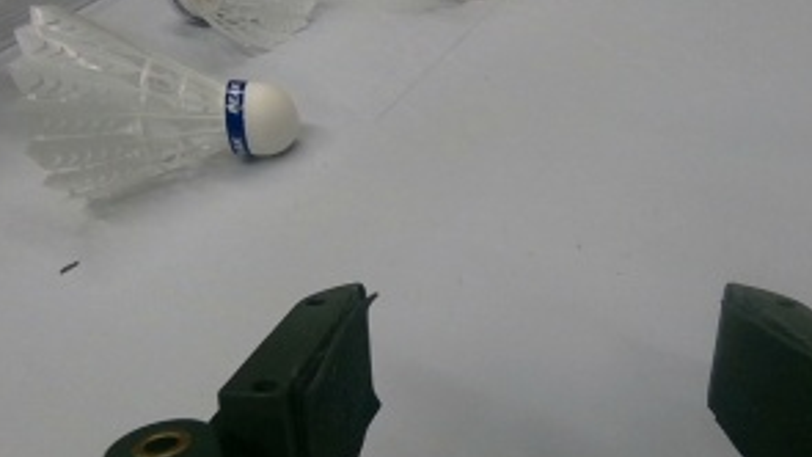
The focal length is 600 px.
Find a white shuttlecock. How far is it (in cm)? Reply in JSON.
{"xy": [136, 117], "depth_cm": 19.2}
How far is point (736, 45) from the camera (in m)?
0.234
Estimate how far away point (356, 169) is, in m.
0.209
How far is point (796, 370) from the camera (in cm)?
7.9
